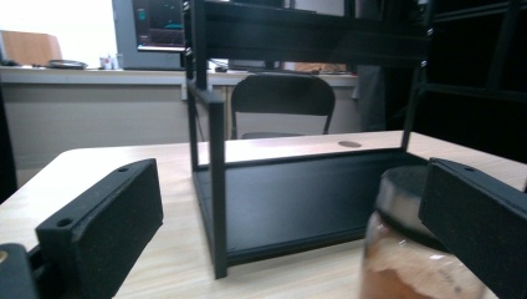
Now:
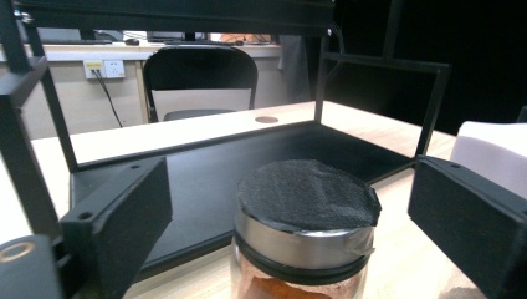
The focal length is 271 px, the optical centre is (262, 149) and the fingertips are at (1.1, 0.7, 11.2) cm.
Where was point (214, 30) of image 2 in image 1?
[304, 60]
